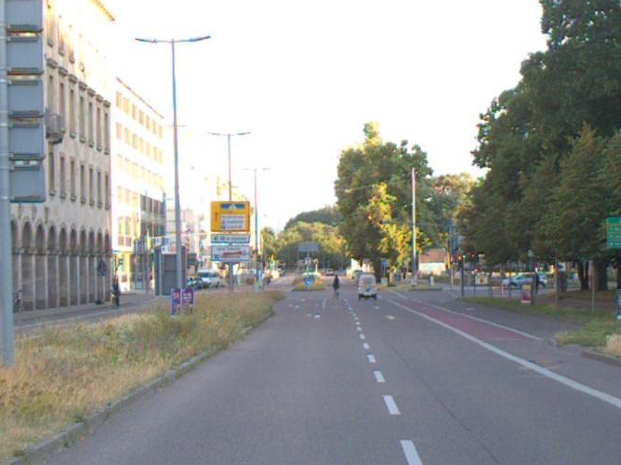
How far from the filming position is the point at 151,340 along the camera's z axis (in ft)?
95.9

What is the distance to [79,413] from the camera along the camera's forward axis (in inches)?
605

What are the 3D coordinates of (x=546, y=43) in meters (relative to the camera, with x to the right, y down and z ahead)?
(11.87, -9.09, 75.65)

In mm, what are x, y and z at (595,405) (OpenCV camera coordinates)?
(3783, 2182, 19820)

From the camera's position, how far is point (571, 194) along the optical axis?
61.3m

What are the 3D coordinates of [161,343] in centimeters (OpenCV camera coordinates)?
(-271, 194, 2720)

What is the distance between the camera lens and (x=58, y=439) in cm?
1351

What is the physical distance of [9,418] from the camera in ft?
49.2

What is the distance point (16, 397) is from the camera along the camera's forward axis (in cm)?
1752

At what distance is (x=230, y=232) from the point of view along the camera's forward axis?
7624 cm

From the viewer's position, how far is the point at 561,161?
74617mm

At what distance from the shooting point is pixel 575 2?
239 ft
